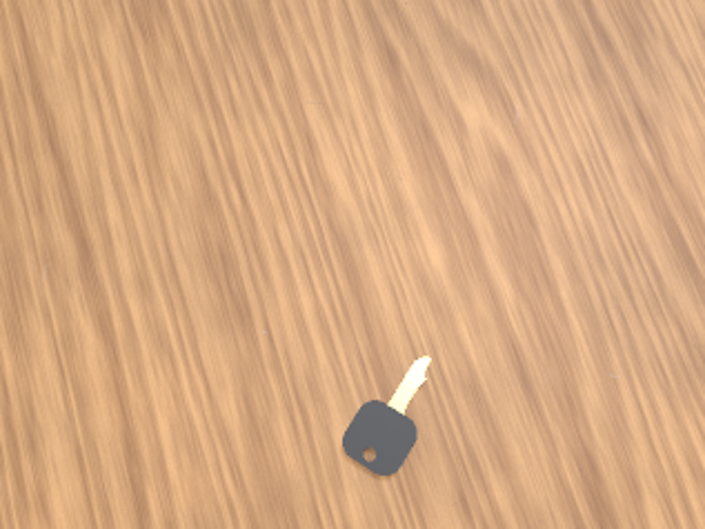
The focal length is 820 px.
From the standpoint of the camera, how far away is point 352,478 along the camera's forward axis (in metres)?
0.244

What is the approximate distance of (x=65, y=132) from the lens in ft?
0.922

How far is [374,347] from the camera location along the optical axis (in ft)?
0.832

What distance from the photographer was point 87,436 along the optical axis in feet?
0.830

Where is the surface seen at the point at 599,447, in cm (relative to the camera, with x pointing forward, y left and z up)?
(24.1, -7.2, -5.4)

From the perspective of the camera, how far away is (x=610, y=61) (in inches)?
10.72

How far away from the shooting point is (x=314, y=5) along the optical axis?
286mm

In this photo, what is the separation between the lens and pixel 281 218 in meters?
0.267

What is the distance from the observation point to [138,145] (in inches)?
10.93

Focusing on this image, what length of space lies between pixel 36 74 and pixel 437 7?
140mm

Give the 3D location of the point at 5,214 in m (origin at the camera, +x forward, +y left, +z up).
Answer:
(0.275, 0.117, 0.017)
